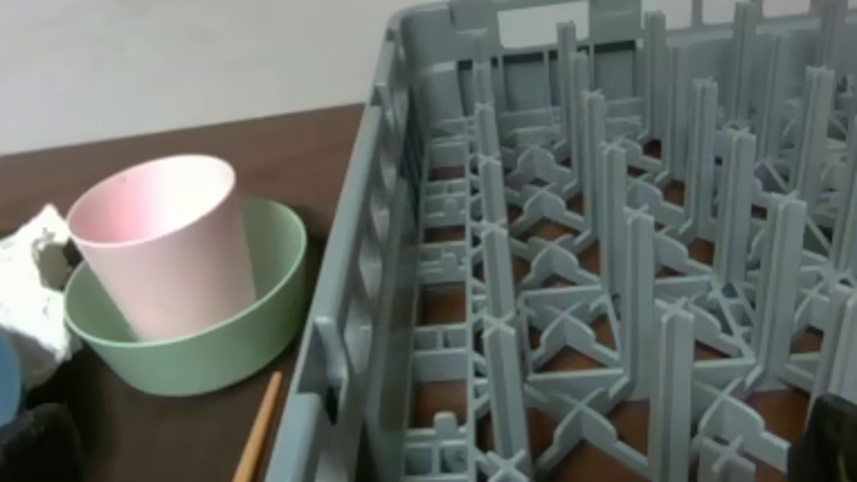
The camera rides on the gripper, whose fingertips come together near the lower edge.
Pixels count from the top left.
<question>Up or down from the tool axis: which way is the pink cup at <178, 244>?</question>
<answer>down</answer>
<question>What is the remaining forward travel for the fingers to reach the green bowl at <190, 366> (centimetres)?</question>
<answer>18.6</answer>
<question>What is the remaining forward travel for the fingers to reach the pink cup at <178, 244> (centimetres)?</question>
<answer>19.5</answer>
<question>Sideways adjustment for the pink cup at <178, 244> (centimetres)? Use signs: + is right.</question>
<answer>-10.4</answer>
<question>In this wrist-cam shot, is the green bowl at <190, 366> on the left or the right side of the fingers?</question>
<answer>left</answer>
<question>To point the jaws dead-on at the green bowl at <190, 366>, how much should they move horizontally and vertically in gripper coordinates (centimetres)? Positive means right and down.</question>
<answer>(-10.4, 12.8)</answer>
